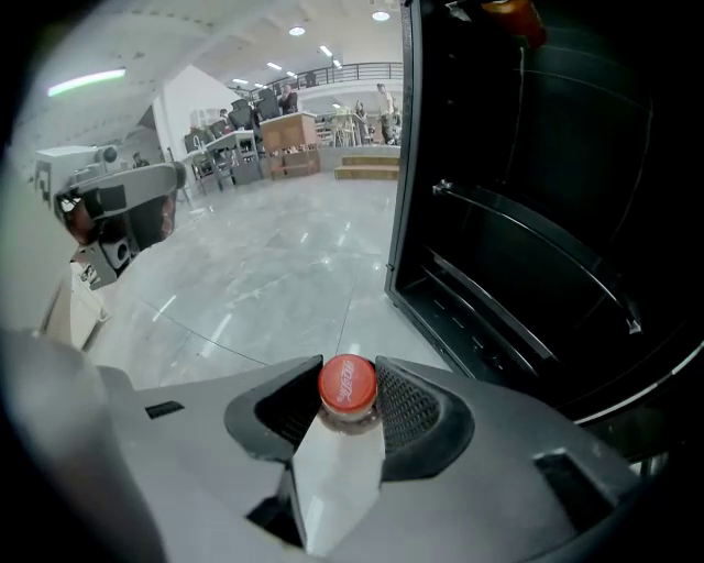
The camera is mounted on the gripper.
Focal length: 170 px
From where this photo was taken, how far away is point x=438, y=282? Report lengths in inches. 11.2
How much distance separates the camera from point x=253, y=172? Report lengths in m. 2.217
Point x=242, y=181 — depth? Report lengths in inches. 91.0
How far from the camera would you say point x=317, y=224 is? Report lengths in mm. 739
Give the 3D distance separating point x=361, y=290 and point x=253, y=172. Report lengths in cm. 299.4
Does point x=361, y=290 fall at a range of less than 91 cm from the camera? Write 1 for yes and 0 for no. 1
